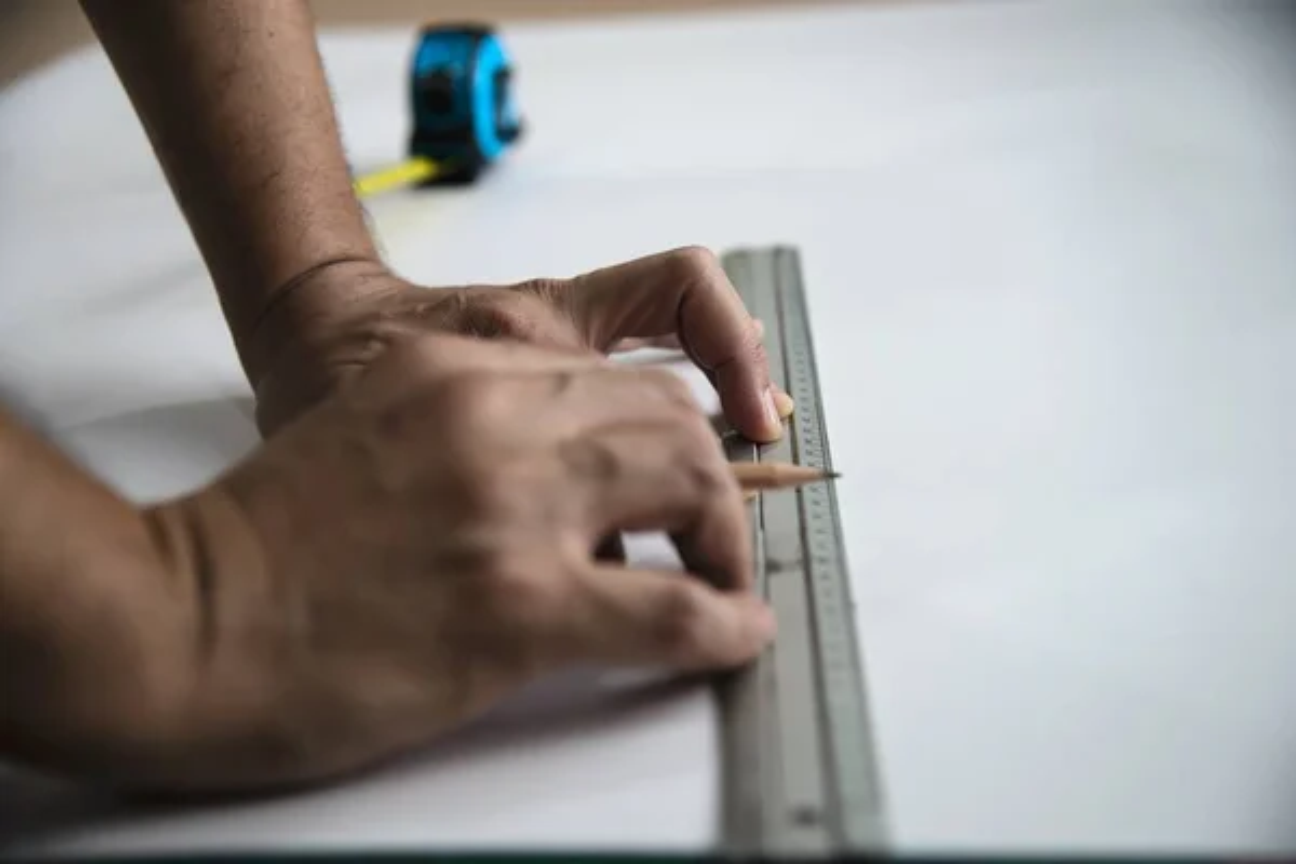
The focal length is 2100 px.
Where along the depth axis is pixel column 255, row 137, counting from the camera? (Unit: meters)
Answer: Pixel column 255, row 137 sits about 0.81 m away.
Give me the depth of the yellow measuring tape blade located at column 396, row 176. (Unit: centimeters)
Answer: It's roughly 103 cm from the lens.
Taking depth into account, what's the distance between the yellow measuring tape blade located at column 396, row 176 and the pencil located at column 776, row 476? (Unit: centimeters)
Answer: About 39 cm, straight-line.
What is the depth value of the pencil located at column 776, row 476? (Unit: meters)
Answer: The depth is 0.71 m.
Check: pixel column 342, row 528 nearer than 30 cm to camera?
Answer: Nope
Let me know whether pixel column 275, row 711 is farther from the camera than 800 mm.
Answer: Nope
